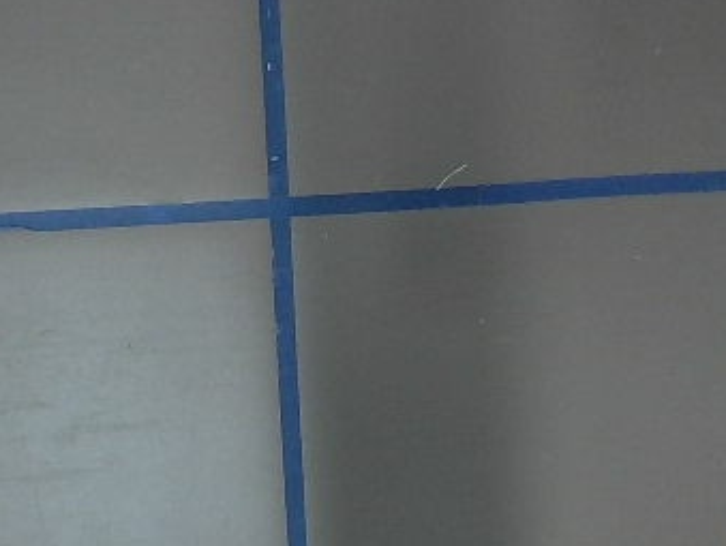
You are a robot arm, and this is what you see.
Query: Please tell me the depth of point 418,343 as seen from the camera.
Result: About 0.505 meters from the camera.
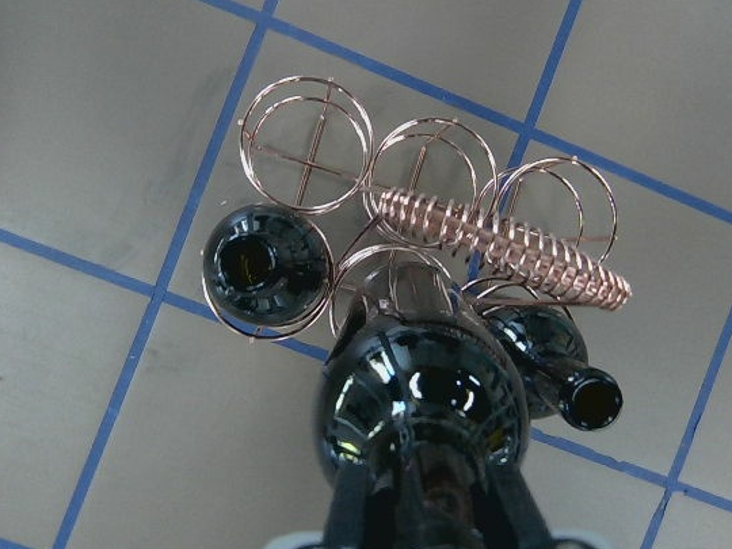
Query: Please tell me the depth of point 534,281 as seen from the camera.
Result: About 0.219 meters from the camera.
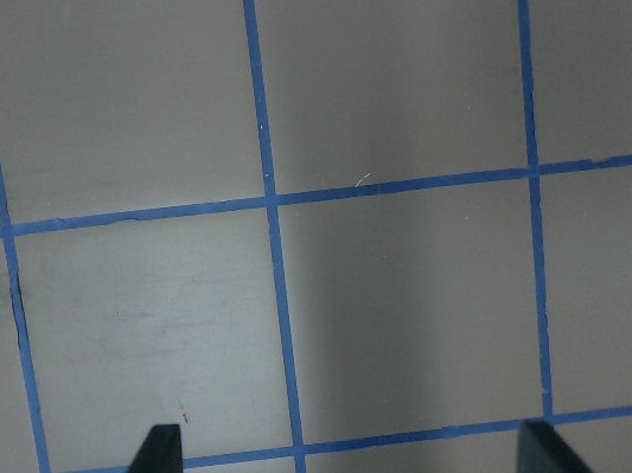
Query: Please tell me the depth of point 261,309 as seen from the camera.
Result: About 0.510 meters from the camera.
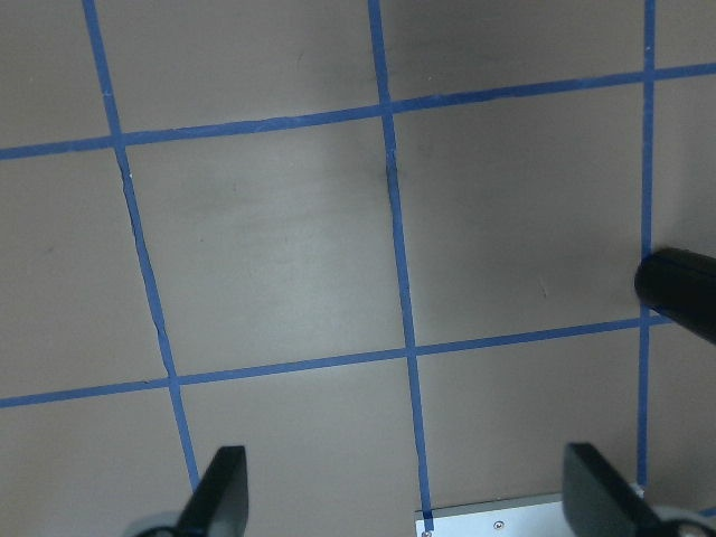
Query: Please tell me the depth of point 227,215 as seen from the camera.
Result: About 0.485 meters from the camera.
